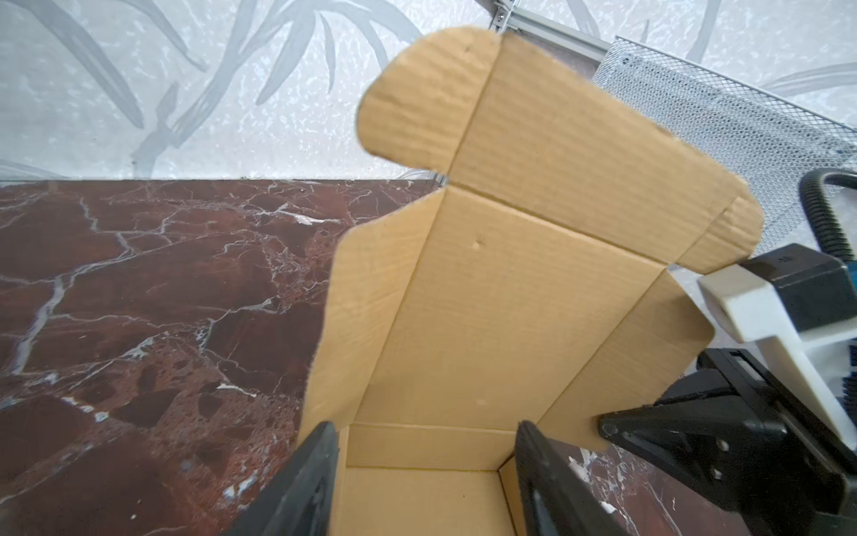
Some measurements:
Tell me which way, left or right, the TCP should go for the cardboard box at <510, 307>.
right
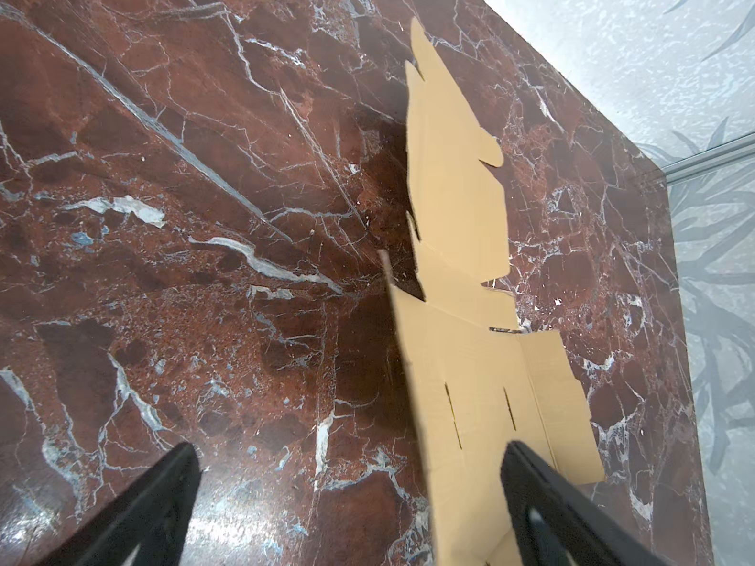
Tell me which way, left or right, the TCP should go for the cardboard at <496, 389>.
right
